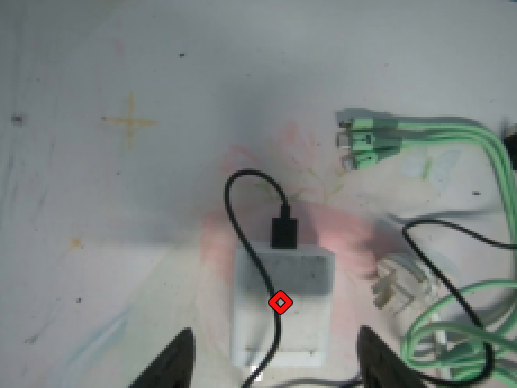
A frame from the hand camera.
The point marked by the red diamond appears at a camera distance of 12 centimeters.
